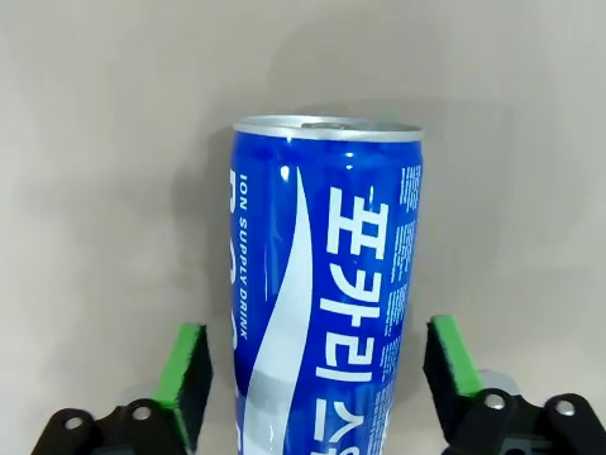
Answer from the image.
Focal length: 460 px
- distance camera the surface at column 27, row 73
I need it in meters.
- 0.140 m
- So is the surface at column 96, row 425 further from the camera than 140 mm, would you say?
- No
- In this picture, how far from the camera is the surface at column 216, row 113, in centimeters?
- 14.4 cm
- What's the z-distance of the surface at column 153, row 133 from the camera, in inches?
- 5.7 in
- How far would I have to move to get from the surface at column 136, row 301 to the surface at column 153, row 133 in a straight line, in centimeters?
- 6.3 cm
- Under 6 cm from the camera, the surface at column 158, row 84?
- No
